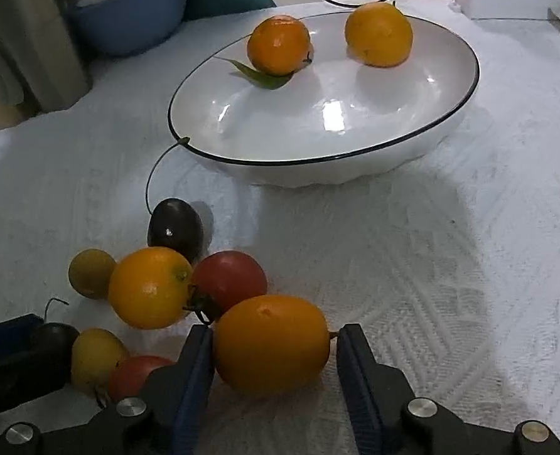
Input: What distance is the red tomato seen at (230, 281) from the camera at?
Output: 5 inches.
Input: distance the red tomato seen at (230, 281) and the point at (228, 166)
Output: 2 inches.
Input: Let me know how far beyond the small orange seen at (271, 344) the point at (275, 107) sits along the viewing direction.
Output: 5 inches.
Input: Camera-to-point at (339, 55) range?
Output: 10 inches.
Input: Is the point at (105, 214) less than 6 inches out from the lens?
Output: Nope.
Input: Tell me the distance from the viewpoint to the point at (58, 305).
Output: 7 inches.
